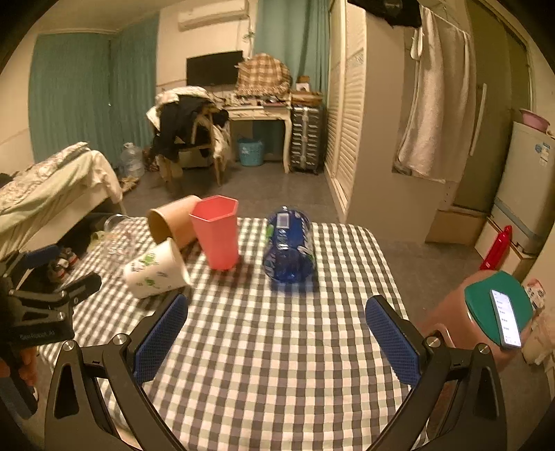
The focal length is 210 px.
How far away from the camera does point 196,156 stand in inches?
82.95

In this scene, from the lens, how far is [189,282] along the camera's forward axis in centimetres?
28.2

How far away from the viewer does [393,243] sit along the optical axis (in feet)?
3.985

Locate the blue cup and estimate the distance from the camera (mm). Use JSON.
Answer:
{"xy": [290, 248], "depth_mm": 254}

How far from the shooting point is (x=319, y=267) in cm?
31.0

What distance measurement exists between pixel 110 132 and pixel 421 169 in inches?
153.62

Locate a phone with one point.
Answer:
(500, 312)

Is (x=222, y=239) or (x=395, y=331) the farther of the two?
(x=222, y=239)

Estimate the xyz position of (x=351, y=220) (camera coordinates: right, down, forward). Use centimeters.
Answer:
(41.6, -6.9, 116.2)

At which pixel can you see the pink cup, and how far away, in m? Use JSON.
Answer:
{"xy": [217, 236], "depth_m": 0.268}

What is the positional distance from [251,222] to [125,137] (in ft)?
11.496

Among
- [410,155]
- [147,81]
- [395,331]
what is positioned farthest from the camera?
[147,81]

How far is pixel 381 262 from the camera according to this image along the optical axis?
320 millimetres

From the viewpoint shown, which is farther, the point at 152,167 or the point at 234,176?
the point at 152,167

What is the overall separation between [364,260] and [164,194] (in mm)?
1843

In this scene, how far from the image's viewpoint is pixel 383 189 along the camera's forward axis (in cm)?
102.6

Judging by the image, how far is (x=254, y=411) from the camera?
14.5 cm

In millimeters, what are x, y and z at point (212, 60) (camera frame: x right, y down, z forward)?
(-775, -2019, 1819)

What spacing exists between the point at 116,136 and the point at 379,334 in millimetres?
3925

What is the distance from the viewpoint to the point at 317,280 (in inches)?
11.34
